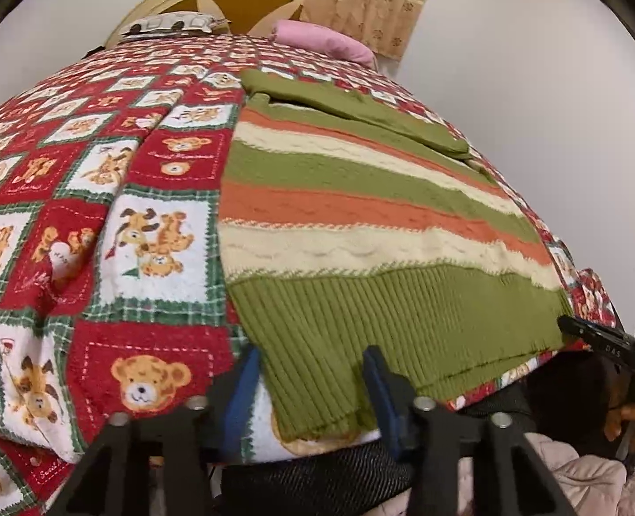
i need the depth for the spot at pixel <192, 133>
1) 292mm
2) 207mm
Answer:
2) 207mm
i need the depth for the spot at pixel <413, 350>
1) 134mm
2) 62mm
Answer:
1) 134mm
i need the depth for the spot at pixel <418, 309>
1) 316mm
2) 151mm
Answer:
2) 151mm
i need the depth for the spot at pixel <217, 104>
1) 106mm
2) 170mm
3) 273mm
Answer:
3) 273mm
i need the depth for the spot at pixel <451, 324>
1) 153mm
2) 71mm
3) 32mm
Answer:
1) 153mm
